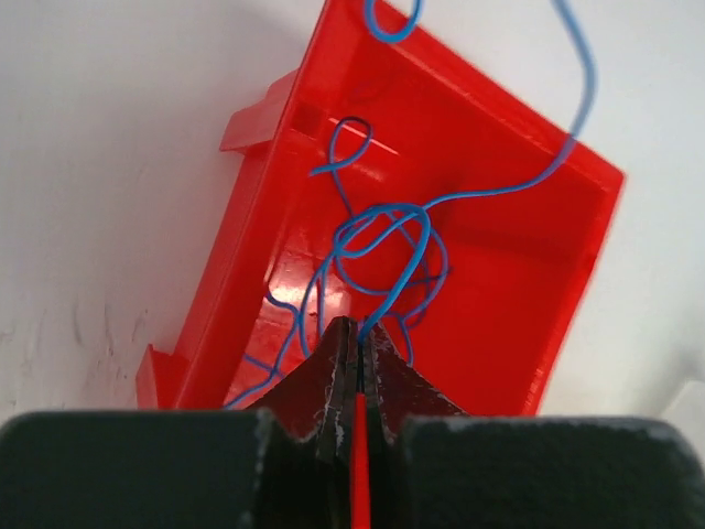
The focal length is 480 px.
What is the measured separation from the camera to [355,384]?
0.10 metres

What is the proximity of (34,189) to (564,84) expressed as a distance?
24.5 cm

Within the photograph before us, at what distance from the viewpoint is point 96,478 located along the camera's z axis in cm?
3.2

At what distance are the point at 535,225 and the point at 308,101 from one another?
10.4 centimetres

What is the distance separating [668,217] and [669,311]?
0.224 ft

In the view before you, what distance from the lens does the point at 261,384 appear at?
197 mm

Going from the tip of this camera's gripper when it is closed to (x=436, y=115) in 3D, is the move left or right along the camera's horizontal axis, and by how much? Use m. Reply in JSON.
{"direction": "right", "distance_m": 0.024}

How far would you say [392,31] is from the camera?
11.9cm

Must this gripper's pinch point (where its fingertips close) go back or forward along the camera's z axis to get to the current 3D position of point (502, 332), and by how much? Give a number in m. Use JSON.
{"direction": "forward", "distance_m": 0.029}

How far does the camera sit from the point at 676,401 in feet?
1.13

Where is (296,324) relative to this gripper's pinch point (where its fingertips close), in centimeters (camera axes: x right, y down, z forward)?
(-2.6, 0.5, 5.1)

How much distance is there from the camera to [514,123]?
0.14m

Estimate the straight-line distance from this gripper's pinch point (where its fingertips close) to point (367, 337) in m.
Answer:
0.03

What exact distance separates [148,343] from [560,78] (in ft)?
0.77

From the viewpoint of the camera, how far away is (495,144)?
15.6cm

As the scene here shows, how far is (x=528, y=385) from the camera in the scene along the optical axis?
16.3 cm

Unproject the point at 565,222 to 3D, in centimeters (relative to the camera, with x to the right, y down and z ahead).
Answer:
(7.6, -1.5, 16.7)

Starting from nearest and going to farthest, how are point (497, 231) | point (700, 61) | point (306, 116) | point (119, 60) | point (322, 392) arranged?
point (322, 392) < point (306, 116) < point (119, 60) < point (497, 231) < point (700, 61)

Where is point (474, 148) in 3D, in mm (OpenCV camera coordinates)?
(43, -41, 166)

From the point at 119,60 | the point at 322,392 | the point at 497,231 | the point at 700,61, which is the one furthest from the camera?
the point at 700,61

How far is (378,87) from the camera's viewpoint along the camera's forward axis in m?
0.14

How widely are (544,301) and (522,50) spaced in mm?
137

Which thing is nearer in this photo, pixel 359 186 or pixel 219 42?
pixel 219 42

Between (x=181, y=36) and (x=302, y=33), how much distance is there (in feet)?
0.15

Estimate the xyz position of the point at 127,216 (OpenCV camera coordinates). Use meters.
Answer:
(-0.079, -0.017, 0.170)

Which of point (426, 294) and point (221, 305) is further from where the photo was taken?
point (426, 294)

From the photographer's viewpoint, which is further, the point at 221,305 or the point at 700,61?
the point at 700,61
